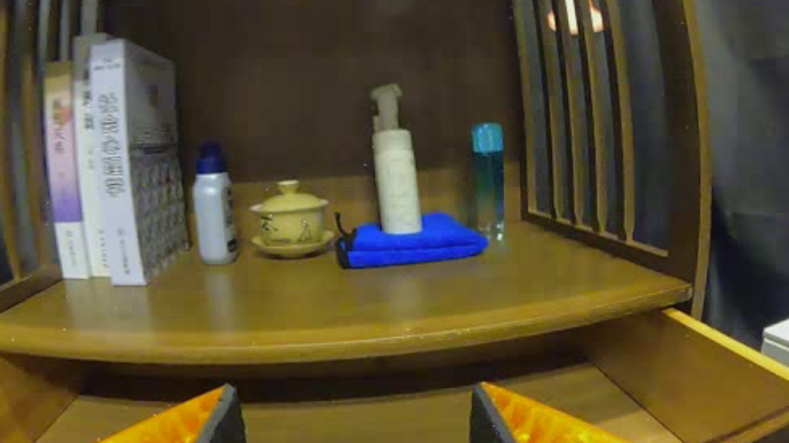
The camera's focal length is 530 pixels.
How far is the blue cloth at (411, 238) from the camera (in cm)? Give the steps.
Physical size ≈ 12.5 cm
Edges: (347, 247), (476, 231)
Apparent size = √((476 − 347)² + (247 − 231)²) = 130 px
Depth = focal length × physical size ÷ apparent size = 530 × 12.5 ÷ 130 = 51.0 cm
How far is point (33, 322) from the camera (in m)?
0.32
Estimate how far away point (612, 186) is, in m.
0.45
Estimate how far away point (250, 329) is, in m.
0.33
